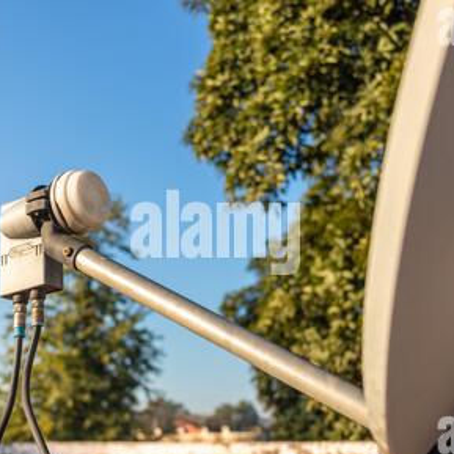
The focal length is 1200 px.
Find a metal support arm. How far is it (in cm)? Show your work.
Pixel: (211, 327)
Edges: (41, 233), (365, 412)
Apparent size = √((365 - 41)² + (412 - 233)²) = 370 px
Actual size ≈ 29.8 cm
Distance = focal length · actual size / apparent size = 1200 · 29.8 / 370 = 96.6 cm
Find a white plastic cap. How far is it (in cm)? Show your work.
Pixel: (79, 201)
Edges: (65, 173), (95, 230)
Apparent size = √((95 - 65)² + (230 - 173)²) = 64 px
Actual size ≈ 6.2 cm
Distance = focal length · actual size / apparent size = 1200 · 6.2 / 64 = 116.2 cm
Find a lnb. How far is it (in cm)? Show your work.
Pixel: (57, 212)
Edges: (0, 294), (91, 172)
Apparent size = √((91 - 0)² + (294 - 172)²) = 152 px
Actual size ≈ 14.9 cm
Distance = focal length · actual size / apparent size = 1200 · 14.9 / 152 = 117.6 cm
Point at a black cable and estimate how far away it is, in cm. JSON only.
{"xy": [29, 401], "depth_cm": 116.2}
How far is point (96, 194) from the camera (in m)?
1.169
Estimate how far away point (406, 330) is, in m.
0.774
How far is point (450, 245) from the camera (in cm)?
77.2
